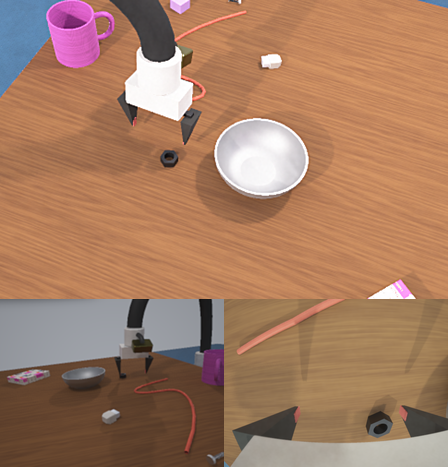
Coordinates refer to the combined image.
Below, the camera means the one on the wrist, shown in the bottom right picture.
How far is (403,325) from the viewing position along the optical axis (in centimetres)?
10.2

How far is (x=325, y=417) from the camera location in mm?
143

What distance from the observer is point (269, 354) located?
0.111 metres

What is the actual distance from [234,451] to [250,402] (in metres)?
0.146

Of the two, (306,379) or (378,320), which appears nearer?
(378,320)

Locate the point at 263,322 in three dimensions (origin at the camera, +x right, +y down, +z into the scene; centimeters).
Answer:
(-6.3, -5.2, 9.9)

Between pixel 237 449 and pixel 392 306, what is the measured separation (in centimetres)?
30.0

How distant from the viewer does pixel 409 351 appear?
113 millimetres

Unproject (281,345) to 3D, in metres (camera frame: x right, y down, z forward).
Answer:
(-0.047, -0.033, 0.108)

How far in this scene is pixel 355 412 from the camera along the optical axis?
0.461 feet

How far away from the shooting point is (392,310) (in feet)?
0.317

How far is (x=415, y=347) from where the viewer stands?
11.1cm

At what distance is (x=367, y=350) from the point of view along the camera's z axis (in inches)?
4.42

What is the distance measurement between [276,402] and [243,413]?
5.8 cm

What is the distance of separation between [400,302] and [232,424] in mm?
248

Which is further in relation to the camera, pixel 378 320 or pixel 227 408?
pixel 227 408

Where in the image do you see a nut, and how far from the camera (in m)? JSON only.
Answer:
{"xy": [379, 428], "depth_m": 0.145}
